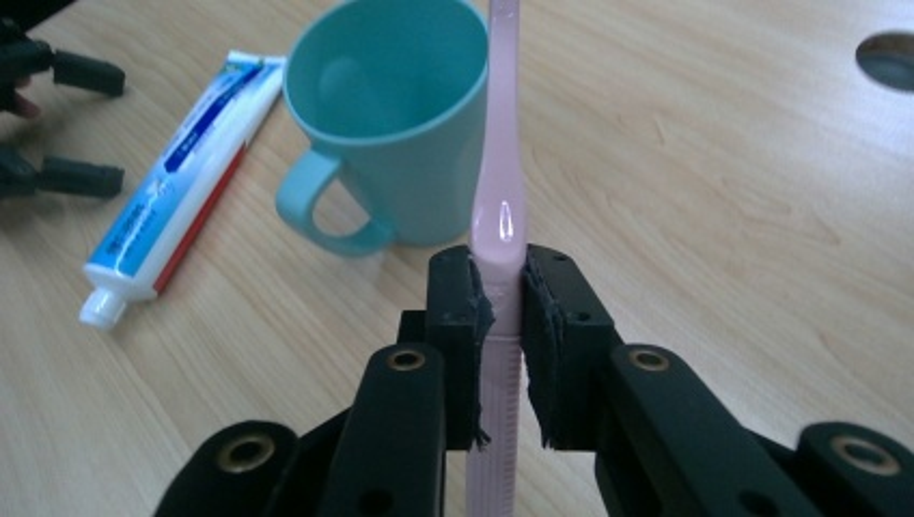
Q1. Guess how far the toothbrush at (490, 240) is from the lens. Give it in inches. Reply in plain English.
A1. The z-distance from the camera to the toothbrush at (490, 240) is 3.7 inches.

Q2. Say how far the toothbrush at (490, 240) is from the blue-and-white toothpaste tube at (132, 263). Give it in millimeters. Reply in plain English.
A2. The 3D distance between the toothbrush at (490, 240) and the blue-and-white toothpaste tube at (132, 263) comes to 235 millimeters.

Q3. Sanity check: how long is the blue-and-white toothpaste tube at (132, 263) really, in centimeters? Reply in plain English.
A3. Along its longest axis, the blue-and-white toothpaste tube at (132, 263) measures 20.9 centimeters.

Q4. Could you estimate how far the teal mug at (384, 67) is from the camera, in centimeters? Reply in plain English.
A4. Looking through the camera, the teal mug at (384, 67) is about 23.2 centimeters away.

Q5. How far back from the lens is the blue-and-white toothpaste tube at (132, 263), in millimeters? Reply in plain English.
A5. From where the picture was taken, the blue-and-white toothpaste tube at (132, 263) is about 246 millimeters away.

